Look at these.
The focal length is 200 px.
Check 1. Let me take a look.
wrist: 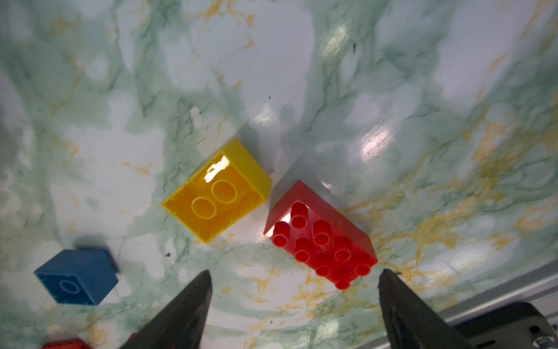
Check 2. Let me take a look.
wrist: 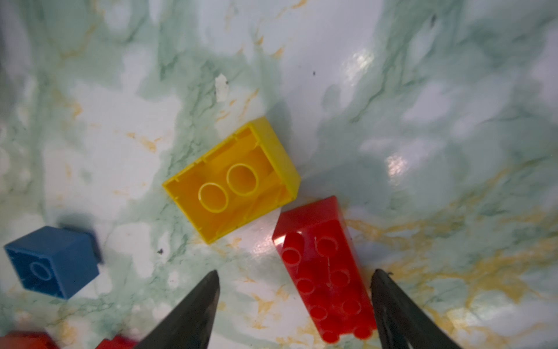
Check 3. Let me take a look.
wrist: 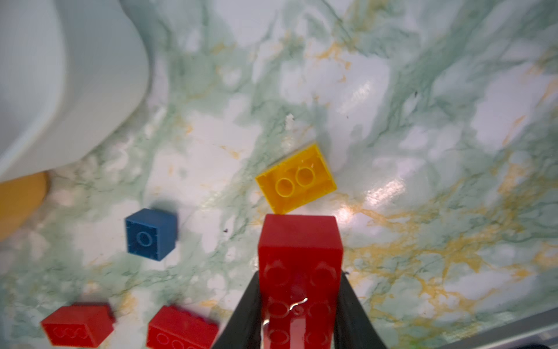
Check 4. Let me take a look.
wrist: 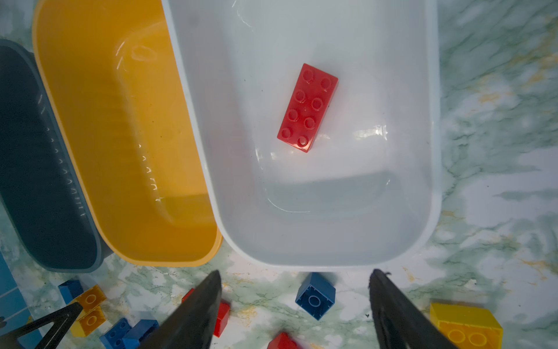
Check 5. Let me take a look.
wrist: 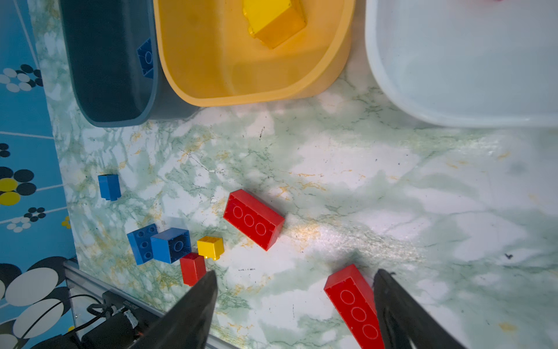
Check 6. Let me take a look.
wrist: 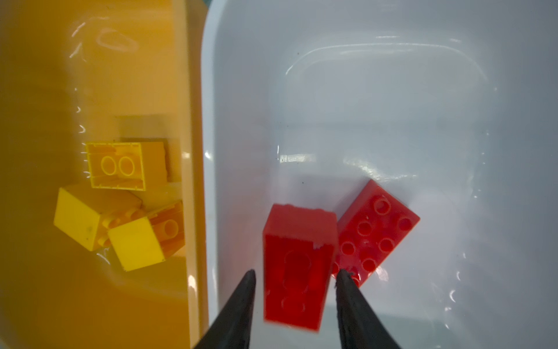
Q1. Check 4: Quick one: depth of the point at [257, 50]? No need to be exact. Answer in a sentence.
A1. The point at [257, 50] appears at a camera distance of 19 cm.

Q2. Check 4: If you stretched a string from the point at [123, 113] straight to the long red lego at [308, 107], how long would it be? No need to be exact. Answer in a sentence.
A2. The distance separating the point at [123, 113] and the long red lego at [308, 107] is roughly 23 cm.

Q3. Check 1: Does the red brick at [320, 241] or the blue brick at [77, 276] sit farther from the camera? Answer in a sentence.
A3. Of the two, the red brick at [320, 241] and the blue brick at [77, 276], the farther is the blue brick.

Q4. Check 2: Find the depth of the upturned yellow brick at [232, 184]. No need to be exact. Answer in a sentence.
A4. The depth at the upturned yellow brick at [232, 184] is 8 cm.

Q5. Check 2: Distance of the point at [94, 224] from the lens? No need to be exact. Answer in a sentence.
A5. From the lens, the point at [94, 224] is about 13 cm away.

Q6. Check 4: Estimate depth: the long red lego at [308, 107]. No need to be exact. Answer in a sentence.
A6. The long red lego at [308, 107] has a depth from the camera of 17 cm.

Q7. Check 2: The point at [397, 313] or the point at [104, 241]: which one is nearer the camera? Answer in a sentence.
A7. From the camera's viewpoint, the closer of the point at [397, 313] and the point at [104, 241] is the point at [397, 313].

